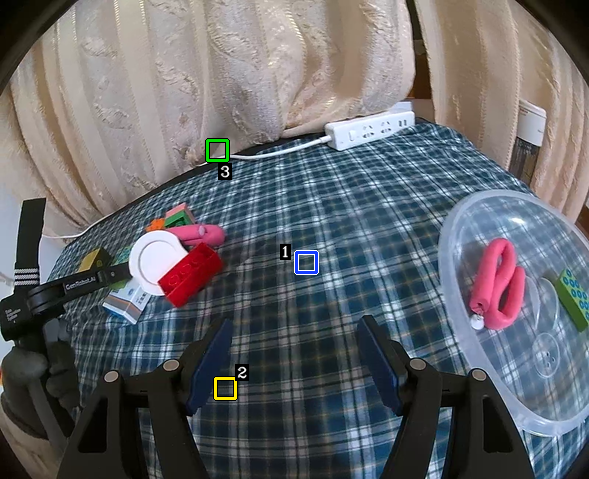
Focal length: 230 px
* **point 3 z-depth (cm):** 42
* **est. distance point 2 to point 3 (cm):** 45
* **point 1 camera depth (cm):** 20
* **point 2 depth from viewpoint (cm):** 14
